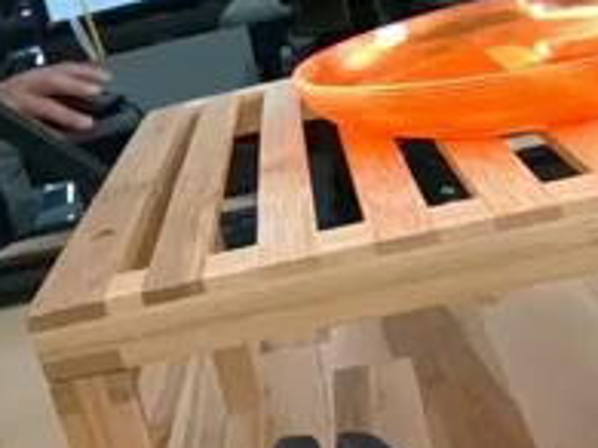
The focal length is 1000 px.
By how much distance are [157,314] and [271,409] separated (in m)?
0.312

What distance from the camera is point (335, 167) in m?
0.306

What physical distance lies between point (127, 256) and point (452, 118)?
0.096m

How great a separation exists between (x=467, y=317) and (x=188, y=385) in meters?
0.170

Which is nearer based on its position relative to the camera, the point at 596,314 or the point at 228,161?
the point at 228,161

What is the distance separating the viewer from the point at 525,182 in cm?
24.3

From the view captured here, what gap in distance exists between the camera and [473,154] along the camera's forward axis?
26.8 centimetres

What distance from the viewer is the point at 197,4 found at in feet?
11.002

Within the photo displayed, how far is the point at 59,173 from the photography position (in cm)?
74.7

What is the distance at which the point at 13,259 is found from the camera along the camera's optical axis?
0.824 meters

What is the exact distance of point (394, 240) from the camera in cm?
22.6

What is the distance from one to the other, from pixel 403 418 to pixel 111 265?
277 millimetres

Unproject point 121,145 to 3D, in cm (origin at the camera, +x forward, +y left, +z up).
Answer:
(111.1, 20.0, 8.6)

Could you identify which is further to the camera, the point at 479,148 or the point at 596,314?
the point at 596,314

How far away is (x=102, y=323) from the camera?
0.228 meters

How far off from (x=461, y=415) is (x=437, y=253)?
0.278 meters

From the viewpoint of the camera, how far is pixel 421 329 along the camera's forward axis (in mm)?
593

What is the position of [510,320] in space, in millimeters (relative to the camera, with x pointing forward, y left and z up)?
(583, -122, -57)

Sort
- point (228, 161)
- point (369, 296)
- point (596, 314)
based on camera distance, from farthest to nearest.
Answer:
point (596, 314) → point (228, 161) → point (369, 296)

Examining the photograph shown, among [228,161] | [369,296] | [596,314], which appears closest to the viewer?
[369,296]

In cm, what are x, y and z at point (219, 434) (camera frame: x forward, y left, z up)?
(51.1, 4.2, -11.0)

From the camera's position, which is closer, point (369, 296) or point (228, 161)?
point (369, 296)

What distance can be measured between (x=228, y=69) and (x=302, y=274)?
1041mm
